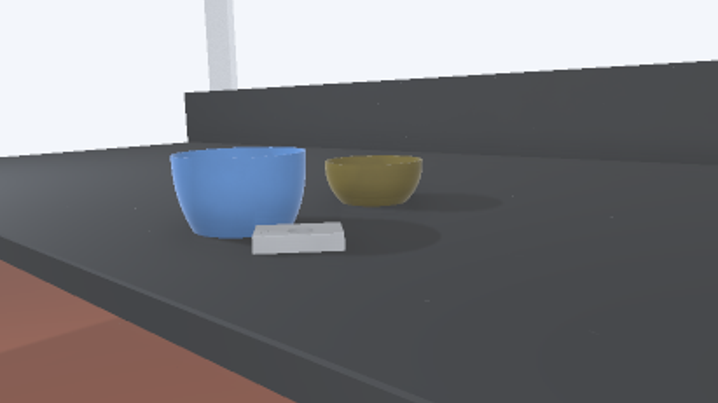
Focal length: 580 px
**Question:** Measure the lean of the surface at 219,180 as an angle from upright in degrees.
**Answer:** 5°

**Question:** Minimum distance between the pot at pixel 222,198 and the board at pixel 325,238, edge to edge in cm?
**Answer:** 1.3 centimetres

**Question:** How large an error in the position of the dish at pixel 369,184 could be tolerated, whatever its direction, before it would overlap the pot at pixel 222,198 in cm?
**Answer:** 7.1 centimetres

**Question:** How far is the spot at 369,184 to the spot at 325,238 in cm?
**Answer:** 19.4 centimetres

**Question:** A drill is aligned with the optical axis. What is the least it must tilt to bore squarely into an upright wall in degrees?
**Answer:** 10°

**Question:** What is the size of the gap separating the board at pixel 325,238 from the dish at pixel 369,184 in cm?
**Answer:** 14.6 centimetres

